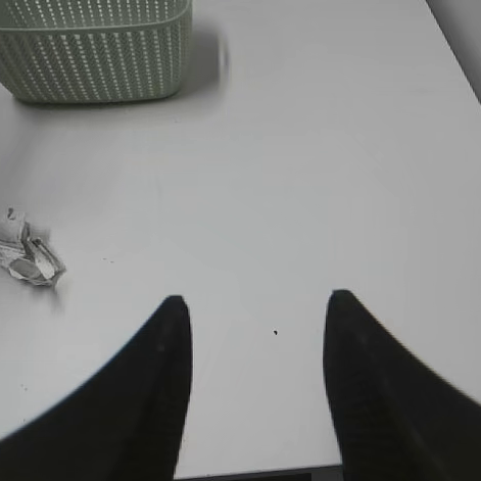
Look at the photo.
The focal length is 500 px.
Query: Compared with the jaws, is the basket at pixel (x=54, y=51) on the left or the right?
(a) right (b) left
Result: b
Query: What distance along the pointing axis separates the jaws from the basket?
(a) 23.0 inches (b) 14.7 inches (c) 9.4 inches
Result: b
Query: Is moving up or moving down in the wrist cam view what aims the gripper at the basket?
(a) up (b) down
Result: a
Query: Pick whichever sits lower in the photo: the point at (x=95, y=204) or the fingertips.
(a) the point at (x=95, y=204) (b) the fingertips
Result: b
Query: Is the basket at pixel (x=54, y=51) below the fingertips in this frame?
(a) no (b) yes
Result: a
